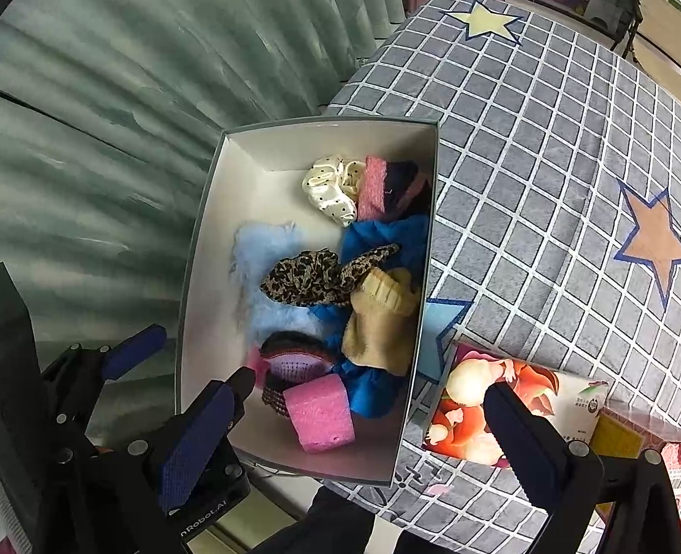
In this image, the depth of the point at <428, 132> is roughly 8.5 inches.
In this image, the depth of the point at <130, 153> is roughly 17.6 inches.
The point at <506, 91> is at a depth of 10.9 inches.
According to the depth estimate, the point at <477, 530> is 8.5 inches from the camera.
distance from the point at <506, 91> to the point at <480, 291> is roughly 9.8 inches
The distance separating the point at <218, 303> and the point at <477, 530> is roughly 14.6 inches.
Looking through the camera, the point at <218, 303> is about 11.3 inches away.
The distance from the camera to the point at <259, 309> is 10.8 inches.
